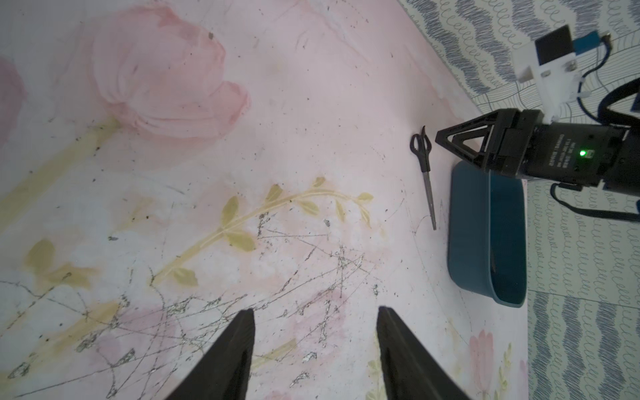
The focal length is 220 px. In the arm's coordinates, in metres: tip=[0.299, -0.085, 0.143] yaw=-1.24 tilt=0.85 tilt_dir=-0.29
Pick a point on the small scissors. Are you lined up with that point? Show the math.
Small scissors: pixel (423, 150)
Where the gripper would land, going straight down: (237, 280)
Error right in the picture ≈ 0.286 m
Error up in the picture ≈ 0.169 m
Picture right, in the arm's axes = (cos(yaw), sin(yaw)) = (cos(-1.24), sin(-1.24)) = (0.325, -0.946)
Picture up, in the arm's axes = (-sin(yaw), cos(yaw)) = (0.946, 0.325)
Move = error right × picture right + error up × picture up = 0.286 × (0.325, -0.946) + 0.169 × (0.946, 0.325) = (0.253, -0.216) m
Goal = tip + move = (0.299, -0.085) + (0.253, -0.216) = (0.552, -0.301) m
Length of the move = √(0.253² + (-0.216)²) = 0.333 m
Lined up (within 0.02 m)? 0.333 ≥ 0.02, so no
